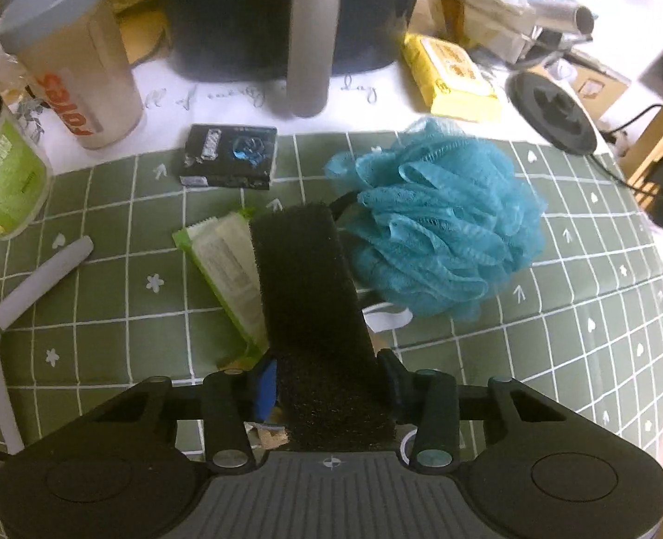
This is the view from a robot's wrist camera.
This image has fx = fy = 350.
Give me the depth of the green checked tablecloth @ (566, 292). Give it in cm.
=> roughly 27.9 cm
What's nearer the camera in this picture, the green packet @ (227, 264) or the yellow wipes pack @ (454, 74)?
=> the green packet
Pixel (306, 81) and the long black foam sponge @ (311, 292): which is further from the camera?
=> pixel (306, 81)
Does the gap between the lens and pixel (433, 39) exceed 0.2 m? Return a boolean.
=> true
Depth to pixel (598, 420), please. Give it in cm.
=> roughly 24.1 cm
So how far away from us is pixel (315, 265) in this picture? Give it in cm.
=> roughly 14.9 cm
